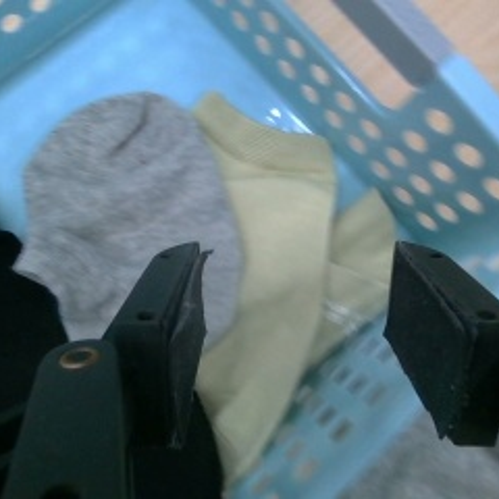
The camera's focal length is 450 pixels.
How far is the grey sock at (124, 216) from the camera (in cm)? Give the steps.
Actual size: about 8.3 cm
Endpoints: (28, 212), (234, 221)
Apparent size = sqrt((234 - 28)^2 + (221 - 212)^2) = 206 px
Depth = focal length * actual size / apparent size = 450 * 8.3 / 206 = 18.1 cm
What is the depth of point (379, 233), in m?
0.20
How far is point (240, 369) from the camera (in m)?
0.19
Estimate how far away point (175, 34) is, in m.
0.21
